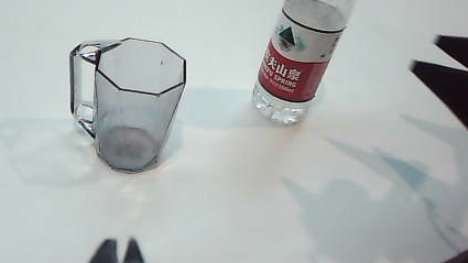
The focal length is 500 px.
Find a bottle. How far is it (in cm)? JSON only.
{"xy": [319, 0], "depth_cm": 46.6}
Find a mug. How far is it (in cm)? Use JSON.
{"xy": [139, 74], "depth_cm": 46.8}
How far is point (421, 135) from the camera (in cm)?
57.6
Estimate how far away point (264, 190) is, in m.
0.47
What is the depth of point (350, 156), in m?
0.53
